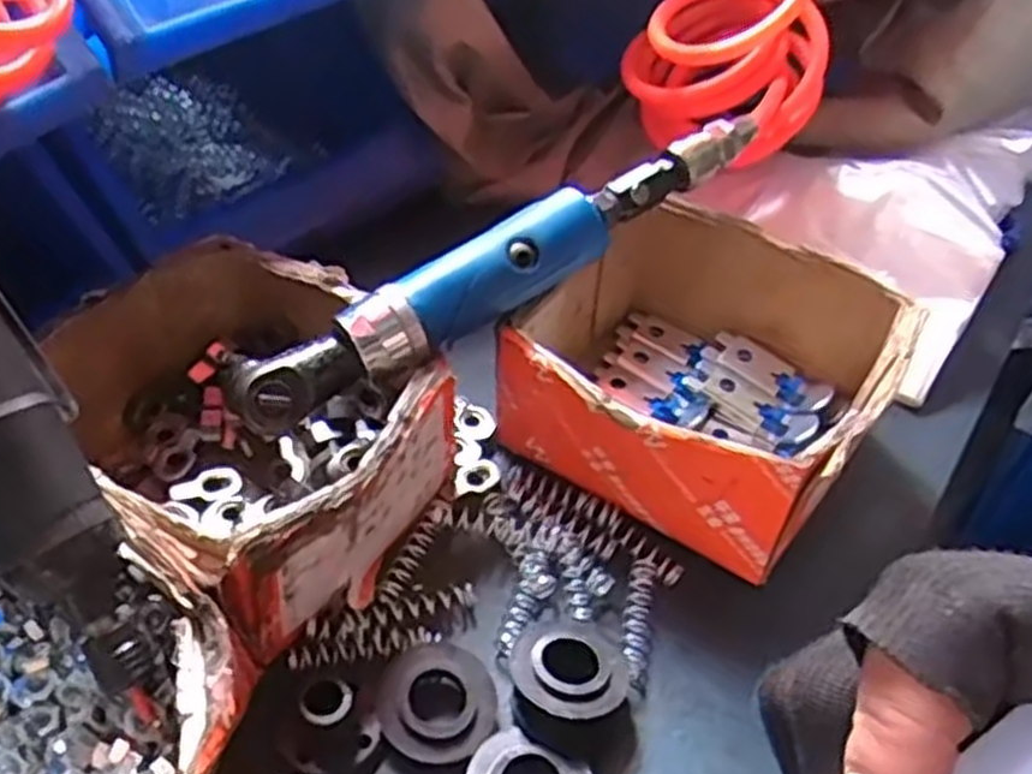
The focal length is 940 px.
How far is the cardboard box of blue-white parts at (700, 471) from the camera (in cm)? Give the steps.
Edges: (516, 314), (831, 488)
Physical size ≈ 17.0 cm
Apparent size = √((831 - 516)² + (488 - 314)²) = 360 px
Distance from the camera = focal length × physical size / apparent size = 940 × 17.0 / 360 = 44.4 cm
